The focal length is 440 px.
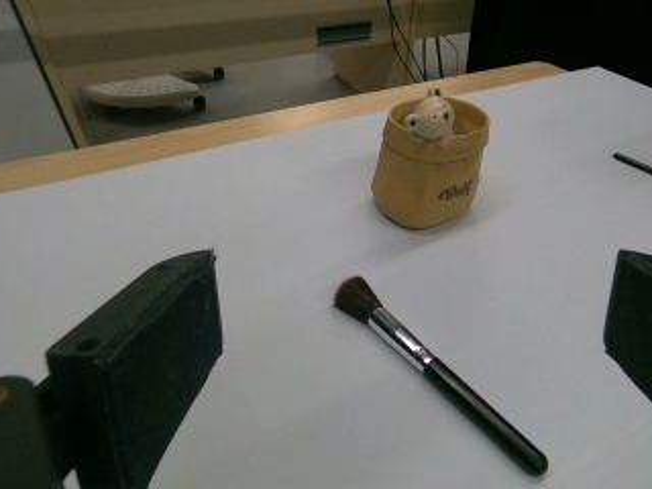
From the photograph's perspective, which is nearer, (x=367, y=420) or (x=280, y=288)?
(x=367, y=420)

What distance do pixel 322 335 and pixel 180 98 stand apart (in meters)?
1.79

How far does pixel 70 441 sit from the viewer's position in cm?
6.4

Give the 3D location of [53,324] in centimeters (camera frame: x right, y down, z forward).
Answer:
(-16.2, 4.8, 28.0)

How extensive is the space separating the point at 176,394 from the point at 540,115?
535mm

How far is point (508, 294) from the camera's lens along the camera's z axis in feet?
0.94

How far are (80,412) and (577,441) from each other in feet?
0.75

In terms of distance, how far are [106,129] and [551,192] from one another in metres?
1.81

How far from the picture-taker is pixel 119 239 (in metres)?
0.34

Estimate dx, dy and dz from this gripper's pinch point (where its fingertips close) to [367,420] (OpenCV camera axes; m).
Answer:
(0.001, 0.083, 0.112)

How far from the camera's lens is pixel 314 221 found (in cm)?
35.1

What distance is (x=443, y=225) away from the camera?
0.34 meters

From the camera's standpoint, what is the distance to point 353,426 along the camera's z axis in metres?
0.22

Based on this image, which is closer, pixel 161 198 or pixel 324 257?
pixel 324 257

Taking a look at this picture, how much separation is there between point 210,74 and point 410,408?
2.28 metres

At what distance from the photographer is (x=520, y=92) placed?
0.55 m

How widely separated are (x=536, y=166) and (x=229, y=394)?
34.6cm

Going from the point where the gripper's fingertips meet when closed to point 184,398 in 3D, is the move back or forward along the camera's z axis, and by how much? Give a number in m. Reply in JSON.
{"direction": "back", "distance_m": 0.028}

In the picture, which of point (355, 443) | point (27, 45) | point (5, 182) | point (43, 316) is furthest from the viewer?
point (27, 45)

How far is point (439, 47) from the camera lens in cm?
186.9

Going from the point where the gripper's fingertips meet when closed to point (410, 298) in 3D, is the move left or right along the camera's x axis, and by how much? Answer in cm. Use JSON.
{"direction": "right", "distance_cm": 3.6}

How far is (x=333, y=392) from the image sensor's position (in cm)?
23.8

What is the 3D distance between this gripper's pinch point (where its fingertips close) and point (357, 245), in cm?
21.7

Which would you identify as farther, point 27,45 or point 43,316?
point 27,45

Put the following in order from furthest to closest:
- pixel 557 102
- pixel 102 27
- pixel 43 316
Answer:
pixel 102 27
pixel 557 102
pixel 43 316

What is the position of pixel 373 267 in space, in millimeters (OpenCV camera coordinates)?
(34, 16, 309)

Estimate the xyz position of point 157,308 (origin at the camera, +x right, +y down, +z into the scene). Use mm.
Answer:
(-27, 10, 75)
